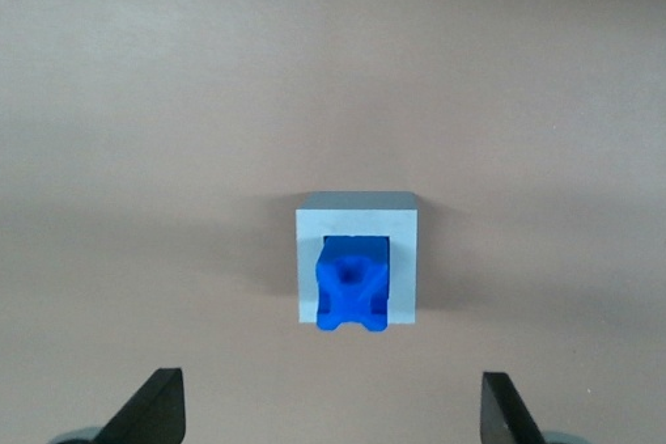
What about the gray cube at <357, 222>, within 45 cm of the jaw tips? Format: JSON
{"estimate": true}

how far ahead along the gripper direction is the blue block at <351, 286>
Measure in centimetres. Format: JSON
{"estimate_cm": 15.8}

